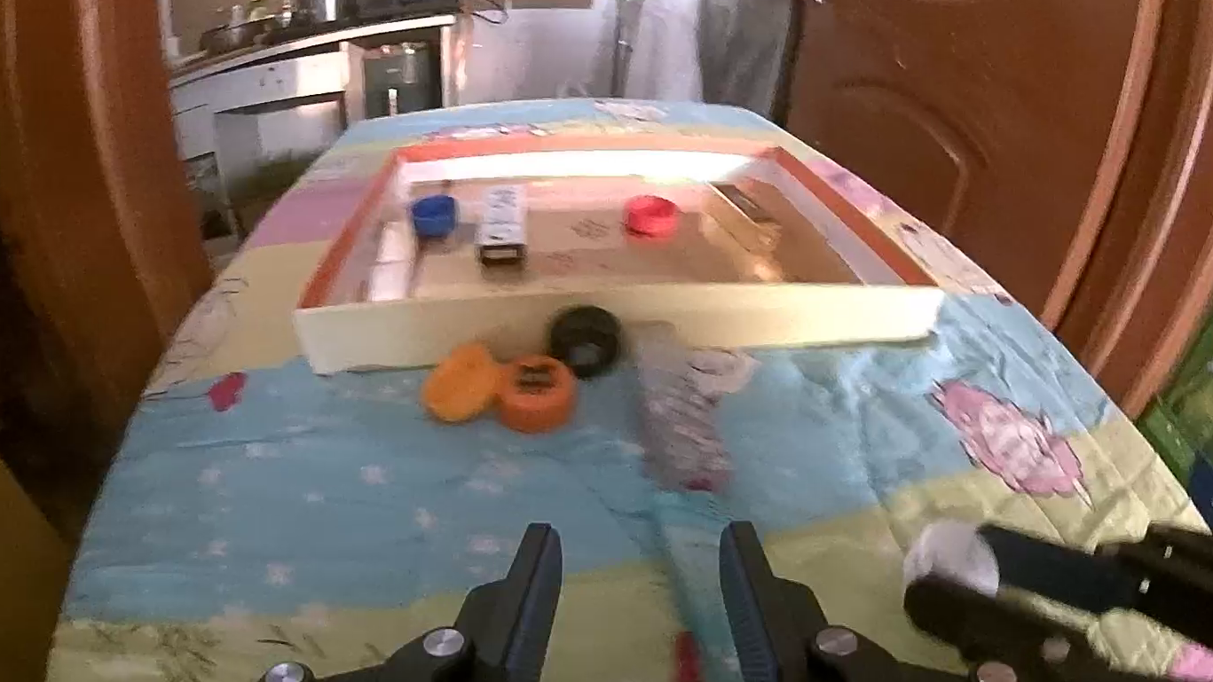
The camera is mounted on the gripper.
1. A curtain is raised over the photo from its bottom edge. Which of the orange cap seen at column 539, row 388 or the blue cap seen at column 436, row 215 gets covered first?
the orange cap
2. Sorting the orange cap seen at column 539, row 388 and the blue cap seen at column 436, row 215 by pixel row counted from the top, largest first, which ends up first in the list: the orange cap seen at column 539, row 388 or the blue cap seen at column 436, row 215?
the orange cap
